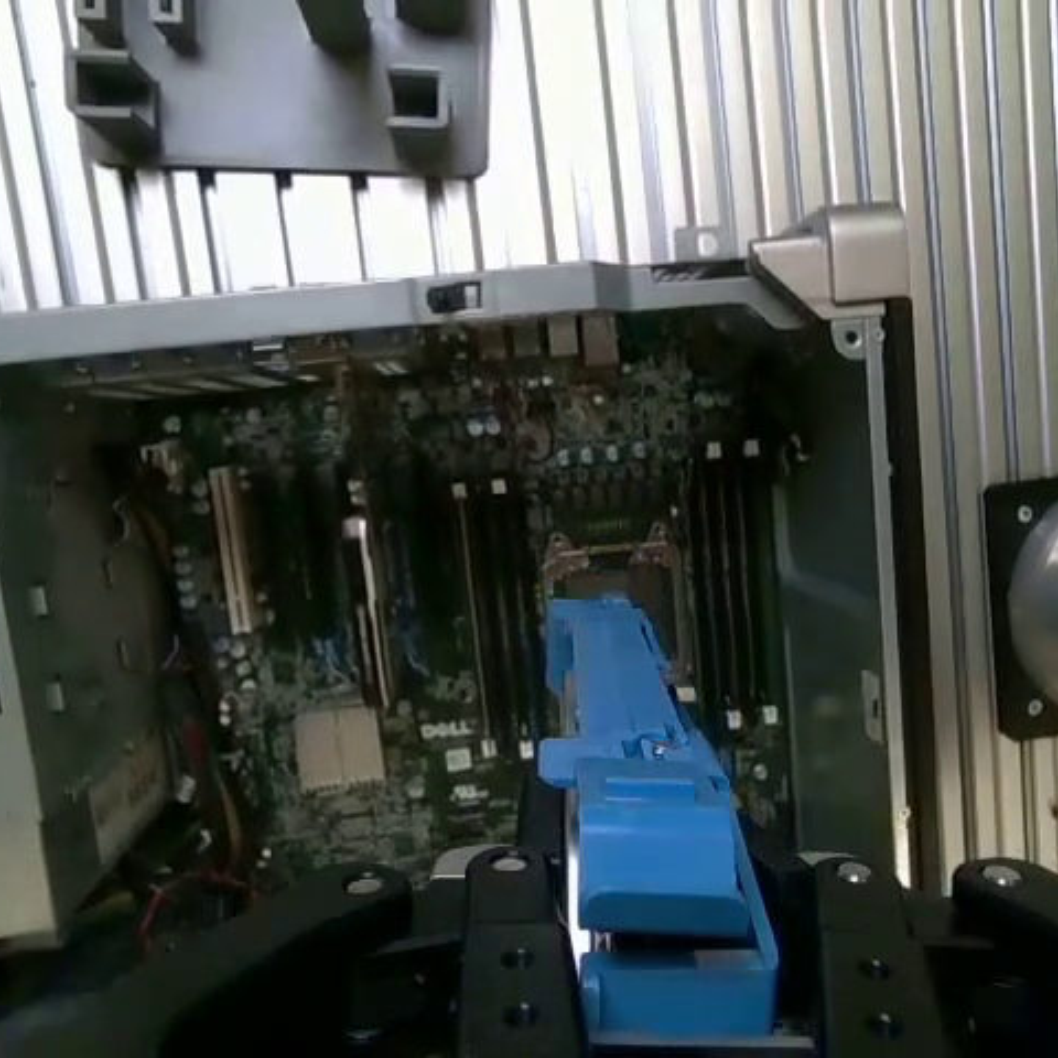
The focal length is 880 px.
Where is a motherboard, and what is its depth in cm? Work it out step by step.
Pixel: (649, 474)
Opposite edges: (184, 637), (773, 548)
Apparent size = sqrt((773 - 184)**2 + (637 - 548)**2) = 596 px
Actual size ~ 32.1 cm
Depth = focal length * actual size / apparent size = 880 * 32.1 / 596 = 47.4 cm
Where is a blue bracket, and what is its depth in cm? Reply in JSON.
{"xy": [664, 858], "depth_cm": 11.4}
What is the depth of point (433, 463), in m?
0.465
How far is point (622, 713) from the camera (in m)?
0.168
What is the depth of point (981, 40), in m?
0.496
